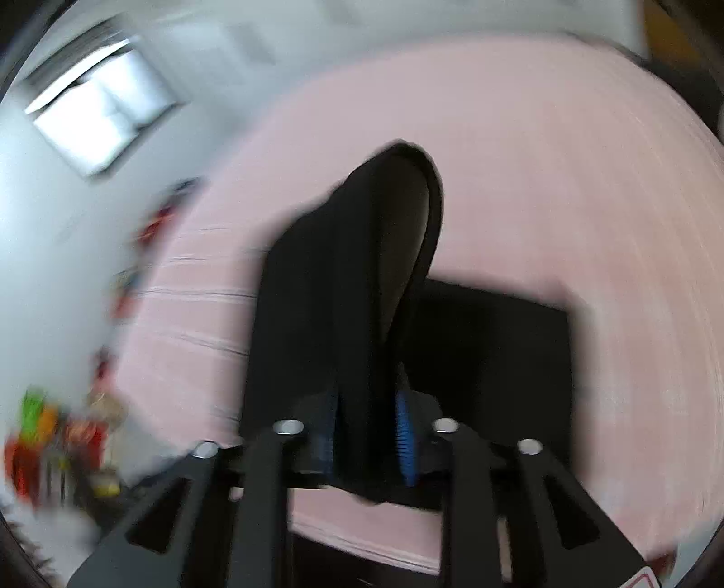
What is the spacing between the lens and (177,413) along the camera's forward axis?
259mm

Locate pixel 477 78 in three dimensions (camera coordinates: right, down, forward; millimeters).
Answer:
(207, -398, 347)

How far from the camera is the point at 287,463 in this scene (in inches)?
2.59

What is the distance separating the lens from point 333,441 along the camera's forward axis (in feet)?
0.248

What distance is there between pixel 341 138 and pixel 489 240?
26.8 centimetres

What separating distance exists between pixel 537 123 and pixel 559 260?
228 millimetres

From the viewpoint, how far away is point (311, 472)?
0.064m

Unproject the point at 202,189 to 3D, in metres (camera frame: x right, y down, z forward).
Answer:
(-0.305, -0.217, 0.449)

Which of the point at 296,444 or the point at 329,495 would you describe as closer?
the point at 296,444

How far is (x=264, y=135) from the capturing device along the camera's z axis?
1.493ft

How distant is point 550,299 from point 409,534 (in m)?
0.211

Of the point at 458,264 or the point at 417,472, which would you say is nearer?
the point at 417,472

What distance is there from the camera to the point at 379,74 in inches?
17.30

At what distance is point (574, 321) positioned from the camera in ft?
0.568

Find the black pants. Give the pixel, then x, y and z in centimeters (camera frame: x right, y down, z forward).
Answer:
(362, 272), at (0.1, -1.0, 9.8)

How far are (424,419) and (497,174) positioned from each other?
272 millimetres

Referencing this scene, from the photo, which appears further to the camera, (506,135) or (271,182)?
(271,182)

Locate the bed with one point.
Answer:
[588,181]

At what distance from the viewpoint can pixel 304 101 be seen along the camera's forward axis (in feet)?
1.561
